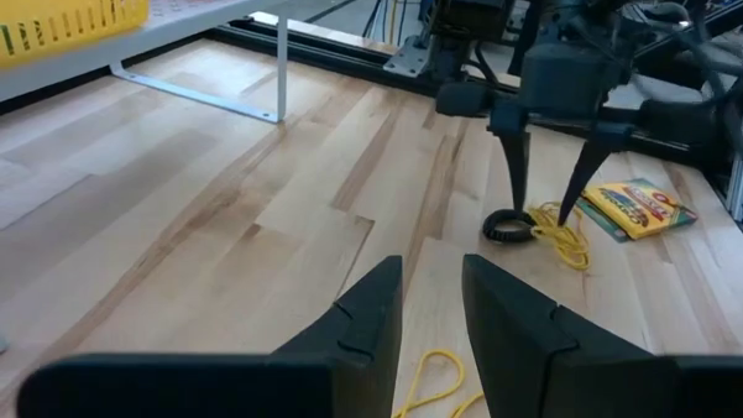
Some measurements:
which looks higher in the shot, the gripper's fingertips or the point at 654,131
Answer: The point at 654,131 is higher in the shot.
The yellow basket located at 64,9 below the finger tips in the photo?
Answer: No.
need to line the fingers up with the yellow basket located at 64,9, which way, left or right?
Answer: The yellow basket located at 64,9? left.
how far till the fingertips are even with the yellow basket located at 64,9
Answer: 105 mm in the pointing direction.
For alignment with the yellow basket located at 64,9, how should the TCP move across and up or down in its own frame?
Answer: It's 165 mm left and 75 mm up.
